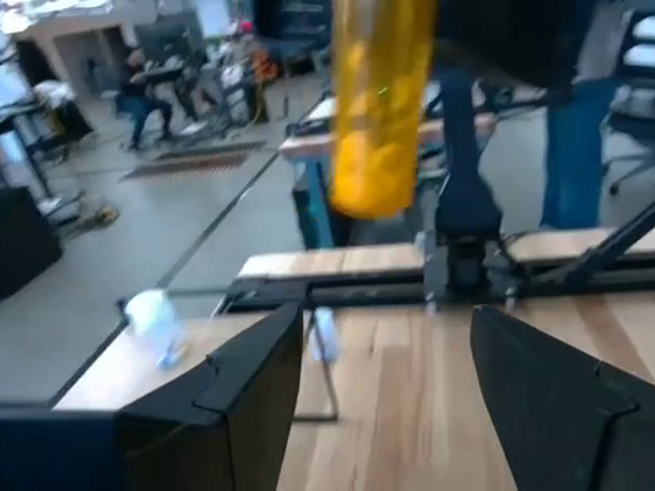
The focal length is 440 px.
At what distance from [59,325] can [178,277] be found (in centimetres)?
66.3

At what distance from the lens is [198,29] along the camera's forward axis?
17.434 feet

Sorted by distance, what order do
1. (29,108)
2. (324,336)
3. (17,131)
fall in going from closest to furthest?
(324,336)
(17,131)
(29,108)

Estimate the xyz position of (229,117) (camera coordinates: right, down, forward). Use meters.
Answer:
(-1.226, -1.616, 5.690)

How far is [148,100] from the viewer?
17.727ft

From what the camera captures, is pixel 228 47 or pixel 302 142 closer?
pixel 302 142

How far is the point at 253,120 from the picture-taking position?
5.937m

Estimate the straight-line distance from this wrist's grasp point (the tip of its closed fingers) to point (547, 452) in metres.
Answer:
0.045

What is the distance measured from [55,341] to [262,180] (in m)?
2.228

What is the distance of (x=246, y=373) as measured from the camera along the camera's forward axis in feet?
0.228

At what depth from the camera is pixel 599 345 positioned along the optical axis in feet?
1.615

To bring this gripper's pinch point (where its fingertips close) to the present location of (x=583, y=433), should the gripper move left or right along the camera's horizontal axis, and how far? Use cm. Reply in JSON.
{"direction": "right", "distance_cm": 2.1}

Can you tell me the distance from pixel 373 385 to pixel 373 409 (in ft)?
0.122

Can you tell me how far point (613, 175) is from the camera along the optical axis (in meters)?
2.722

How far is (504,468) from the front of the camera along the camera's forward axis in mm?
390

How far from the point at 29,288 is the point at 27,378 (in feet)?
3.781

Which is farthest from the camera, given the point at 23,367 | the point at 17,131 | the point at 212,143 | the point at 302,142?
the point at 212,143

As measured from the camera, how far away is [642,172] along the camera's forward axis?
2668 mm

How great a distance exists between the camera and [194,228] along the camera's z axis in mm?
3395

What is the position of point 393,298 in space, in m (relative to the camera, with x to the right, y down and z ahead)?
(0.098, 0.077, 0.643)

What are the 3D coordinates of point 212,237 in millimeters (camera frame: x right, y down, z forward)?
(-810, -53, 3188)

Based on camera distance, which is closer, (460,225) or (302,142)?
(460,225)

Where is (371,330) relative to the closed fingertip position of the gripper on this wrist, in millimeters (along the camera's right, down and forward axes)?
(45, 97, 496)

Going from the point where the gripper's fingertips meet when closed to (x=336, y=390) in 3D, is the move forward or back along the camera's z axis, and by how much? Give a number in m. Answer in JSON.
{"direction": "forward", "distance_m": 0.413}

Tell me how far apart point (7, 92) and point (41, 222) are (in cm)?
157.8

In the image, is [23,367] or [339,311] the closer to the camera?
[339,311]

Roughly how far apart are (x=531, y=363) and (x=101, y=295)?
118.17 inches
